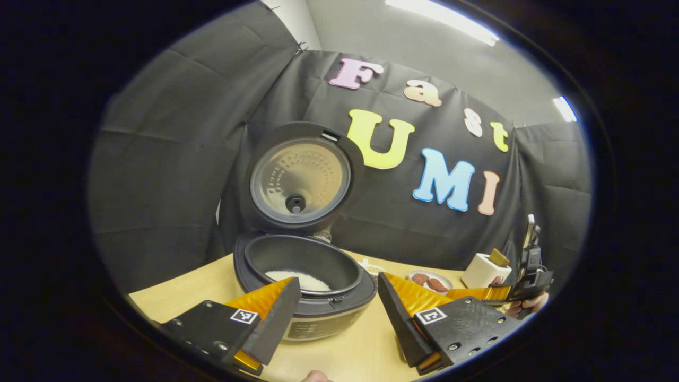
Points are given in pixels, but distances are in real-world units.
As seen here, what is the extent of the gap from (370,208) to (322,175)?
0.565m

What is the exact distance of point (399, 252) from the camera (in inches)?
35.33

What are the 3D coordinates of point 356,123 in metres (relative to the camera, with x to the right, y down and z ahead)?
(0.091, -0.446, 0.861)

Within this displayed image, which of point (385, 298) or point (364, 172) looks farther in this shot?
point (364, 172)

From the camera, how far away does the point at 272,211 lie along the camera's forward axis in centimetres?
35.7

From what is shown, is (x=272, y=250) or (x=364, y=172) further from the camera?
(x=364, y=172)

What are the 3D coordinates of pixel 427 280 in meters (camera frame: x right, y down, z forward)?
(0.394, 0.439, 0.605)

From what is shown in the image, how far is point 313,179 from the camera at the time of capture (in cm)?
36.9

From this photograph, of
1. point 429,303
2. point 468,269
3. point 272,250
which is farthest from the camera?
point 468,269

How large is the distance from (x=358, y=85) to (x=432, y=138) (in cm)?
60.0

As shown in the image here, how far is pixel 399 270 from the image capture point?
72.7cm

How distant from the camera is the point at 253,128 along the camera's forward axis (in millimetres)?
850

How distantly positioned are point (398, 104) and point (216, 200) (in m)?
1.222

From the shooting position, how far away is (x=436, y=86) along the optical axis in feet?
2.743

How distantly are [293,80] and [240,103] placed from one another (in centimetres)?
40.8

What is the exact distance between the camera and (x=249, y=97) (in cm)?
74.0

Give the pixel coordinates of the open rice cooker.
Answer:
(305, 280)

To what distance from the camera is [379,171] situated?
871 millimetres
